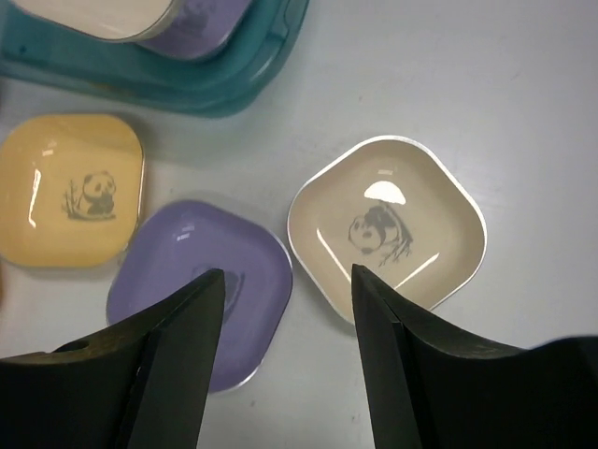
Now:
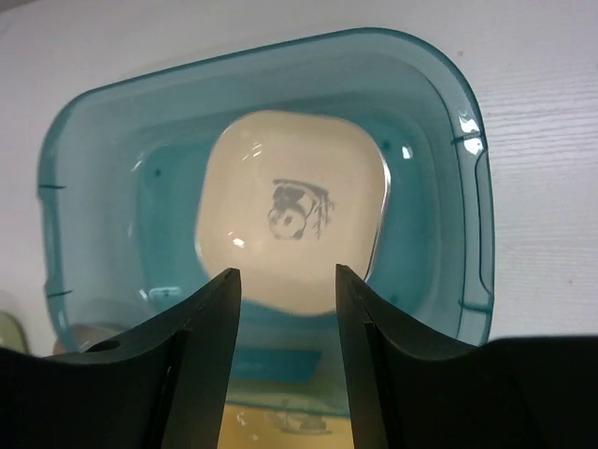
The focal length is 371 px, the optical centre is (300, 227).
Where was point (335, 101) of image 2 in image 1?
out of view
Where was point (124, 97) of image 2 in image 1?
out of view
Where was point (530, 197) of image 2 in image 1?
[347, 40]
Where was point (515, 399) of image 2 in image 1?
on the gripper
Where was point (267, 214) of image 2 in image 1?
out of view
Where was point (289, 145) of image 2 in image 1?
out of view
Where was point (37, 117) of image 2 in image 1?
out of view
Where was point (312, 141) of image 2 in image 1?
out of view
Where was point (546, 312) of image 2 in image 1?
[336, 119]
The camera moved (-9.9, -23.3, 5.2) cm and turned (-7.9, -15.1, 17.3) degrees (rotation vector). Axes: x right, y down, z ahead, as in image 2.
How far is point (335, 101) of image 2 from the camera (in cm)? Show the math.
In image 1: out of view, so can't triangulate
Depth: about 30.7 cm
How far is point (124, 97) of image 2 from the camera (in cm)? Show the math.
In image 1: out of view, so can't triangulate
Depth: about 29.5 cm
